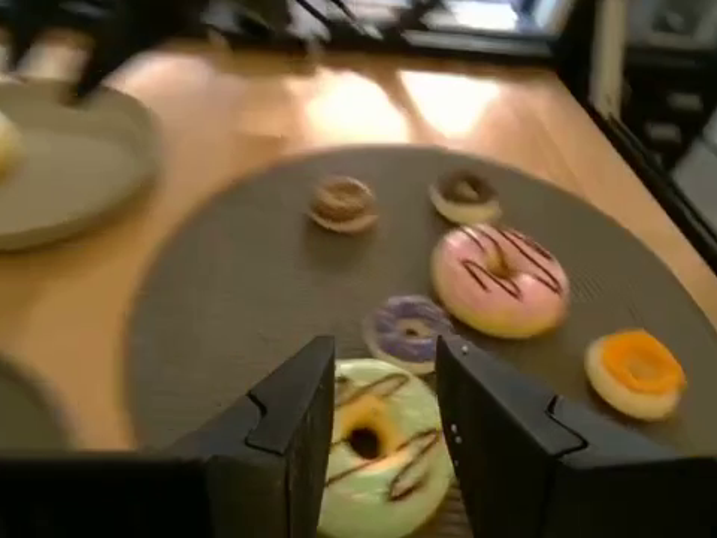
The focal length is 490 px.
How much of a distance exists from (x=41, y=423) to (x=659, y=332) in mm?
353

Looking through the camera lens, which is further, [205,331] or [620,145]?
[620,145]

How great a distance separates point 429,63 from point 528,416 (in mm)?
553

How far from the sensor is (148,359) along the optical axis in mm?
251

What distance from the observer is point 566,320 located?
30.9 cm

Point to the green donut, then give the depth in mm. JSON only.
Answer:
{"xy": [371, 447], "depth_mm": 211}

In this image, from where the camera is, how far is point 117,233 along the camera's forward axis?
1.025 feet

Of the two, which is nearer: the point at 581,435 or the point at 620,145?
the point at 581,435

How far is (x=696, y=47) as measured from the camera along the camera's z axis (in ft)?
1.987

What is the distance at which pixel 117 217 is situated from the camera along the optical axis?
323mm

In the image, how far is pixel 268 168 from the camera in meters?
0.381

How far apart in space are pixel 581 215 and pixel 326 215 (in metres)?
0.206

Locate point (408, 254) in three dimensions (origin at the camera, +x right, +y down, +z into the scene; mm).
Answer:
(34, -10, 333)

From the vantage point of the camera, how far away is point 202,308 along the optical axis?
27.9 centimetres

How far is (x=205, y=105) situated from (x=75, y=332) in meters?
0.255

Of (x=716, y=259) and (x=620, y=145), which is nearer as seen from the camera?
(x=716, y=259)

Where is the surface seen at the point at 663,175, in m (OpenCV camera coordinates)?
(0.278, -0.085, 0.447)

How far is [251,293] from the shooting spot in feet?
0.956
